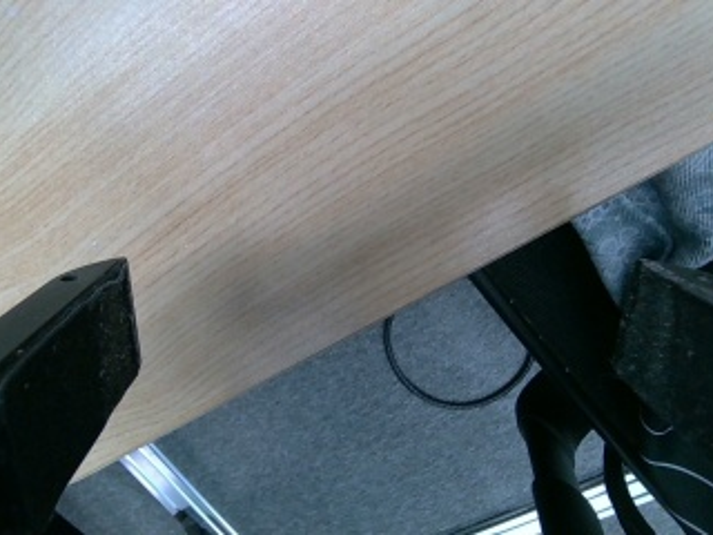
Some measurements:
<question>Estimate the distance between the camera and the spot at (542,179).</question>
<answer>10.9 cm.</answer>
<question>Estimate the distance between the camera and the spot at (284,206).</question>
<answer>11.5 cm.</answer>
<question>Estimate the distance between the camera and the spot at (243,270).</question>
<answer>12.3 cm.</answer>
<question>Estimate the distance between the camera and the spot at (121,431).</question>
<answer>15.0 cm.</answer>
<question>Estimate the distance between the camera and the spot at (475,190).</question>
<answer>11.1 cm.</answer>
